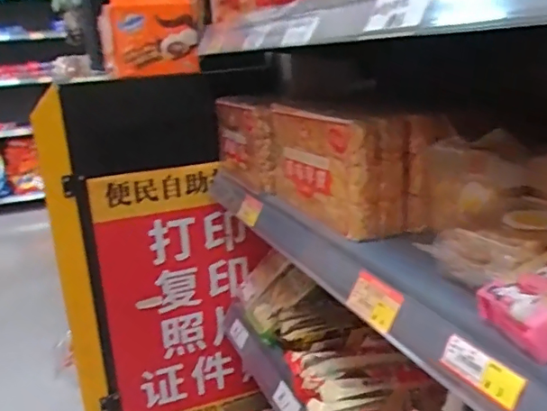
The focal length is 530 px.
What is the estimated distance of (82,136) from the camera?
3.093 feet

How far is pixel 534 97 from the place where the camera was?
509 millimetres

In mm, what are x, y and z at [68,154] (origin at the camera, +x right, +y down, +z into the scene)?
(-359, -89, 929)

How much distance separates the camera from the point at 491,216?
0.45 meters

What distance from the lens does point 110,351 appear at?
1.04 meters

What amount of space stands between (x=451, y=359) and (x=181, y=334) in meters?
0.77

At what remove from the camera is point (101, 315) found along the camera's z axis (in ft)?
3.42

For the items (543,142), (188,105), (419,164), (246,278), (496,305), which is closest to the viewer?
(496,305)

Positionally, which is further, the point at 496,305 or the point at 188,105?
the point at 188,105

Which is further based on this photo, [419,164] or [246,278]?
[246,278]

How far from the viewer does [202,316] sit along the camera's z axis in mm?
1087

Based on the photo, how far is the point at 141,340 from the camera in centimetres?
105.0

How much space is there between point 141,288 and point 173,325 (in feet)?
0.35

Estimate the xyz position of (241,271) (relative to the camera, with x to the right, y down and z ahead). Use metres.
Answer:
(-0.064, 0.135, 1.087)

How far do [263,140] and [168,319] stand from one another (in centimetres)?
46.6

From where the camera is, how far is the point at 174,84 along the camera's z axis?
3.129 ft

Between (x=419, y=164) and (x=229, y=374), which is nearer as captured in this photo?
(x=419, y=164)

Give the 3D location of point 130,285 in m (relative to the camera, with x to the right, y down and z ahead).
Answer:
(-0.274, 0.152, 1.017)

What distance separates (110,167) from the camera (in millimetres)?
965

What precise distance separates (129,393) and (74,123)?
53.6 centimetres

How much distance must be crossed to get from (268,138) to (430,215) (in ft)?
0.92

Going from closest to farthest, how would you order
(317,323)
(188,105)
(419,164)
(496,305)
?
1. (496,305)
2. (419,164)
3. (317,323)
4. (188,105)

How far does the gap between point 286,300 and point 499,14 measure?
0.65 metres
